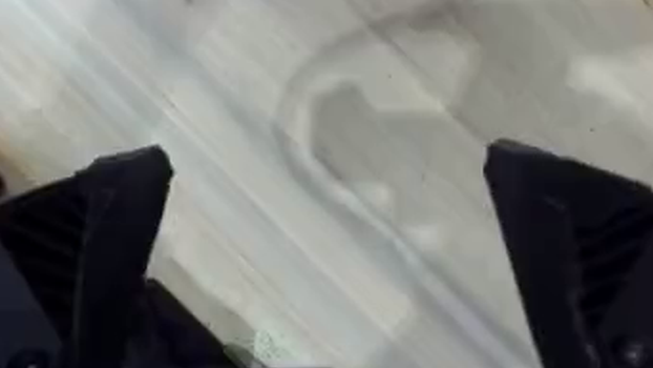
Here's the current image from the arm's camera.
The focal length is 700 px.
<question>Let me know the depth of the spot at 413,357.</question>
<answer>52.5 centimeters</answer>
<question>Quick one: depth of the spot at 396,327?</question>
<answer>51.9 centimeters</answer>
<question>What's the distance to the spot at 625,147 from the camera position?</question>
<answer>46.3 centimeters</answer>
<question>Tell me the distance from the camera to the spot at 606,121.</question>
<answer>45.9 centimeters</answer>
<question>For the log: distance between the spot at 581,25 and the spot at 396,327?</question>
<answer>24.7 centimeters</answer>
